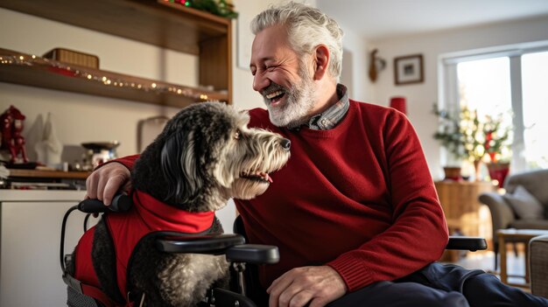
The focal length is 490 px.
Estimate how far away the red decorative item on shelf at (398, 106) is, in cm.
630.1
